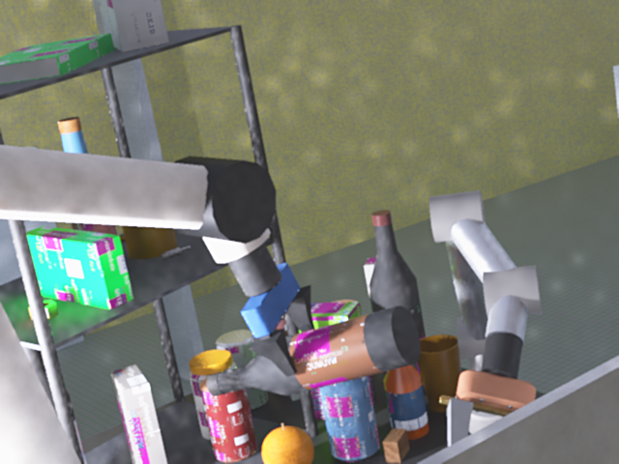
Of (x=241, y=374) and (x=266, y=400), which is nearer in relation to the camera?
(x=241, y=374)

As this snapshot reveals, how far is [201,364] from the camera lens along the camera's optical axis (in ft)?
6.15

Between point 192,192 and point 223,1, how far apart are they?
3488 millimetres

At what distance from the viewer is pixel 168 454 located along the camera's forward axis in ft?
6.20

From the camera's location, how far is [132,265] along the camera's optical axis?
179.0 cm

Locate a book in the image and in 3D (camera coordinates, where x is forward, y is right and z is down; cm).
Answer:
(52, 58), at (150.9, -31.6, -21.4)

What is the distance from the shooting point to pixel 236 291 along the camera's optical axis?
4970 millimetres

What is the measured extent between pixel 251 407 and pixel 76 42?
0.69m

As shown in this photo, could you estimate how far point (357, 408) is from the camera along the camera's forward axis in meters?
1.75

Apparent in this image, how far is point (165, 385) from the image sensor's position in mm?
4143

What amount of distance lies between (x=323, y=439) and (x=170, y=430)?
271 mm

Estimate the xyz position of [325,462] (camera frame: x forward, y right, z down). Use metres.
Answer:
(1.787, 0.023, 0.336)

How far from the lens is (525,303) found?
1490 millimetres

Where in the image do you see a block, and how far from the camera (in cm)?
[396,446], 173.9 cm

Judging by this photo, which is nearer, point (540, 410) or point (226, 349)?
point (540, 410)

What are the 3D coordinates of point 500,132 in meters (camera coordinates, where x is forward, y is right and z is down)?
(5.584, 0.871, -0.452)

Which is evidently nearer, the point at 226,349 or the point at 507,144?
the point at 226,349

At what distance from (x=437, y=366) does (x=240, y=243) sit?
488 millimetres

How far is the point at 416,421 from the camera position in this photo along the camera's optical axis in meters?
1.80
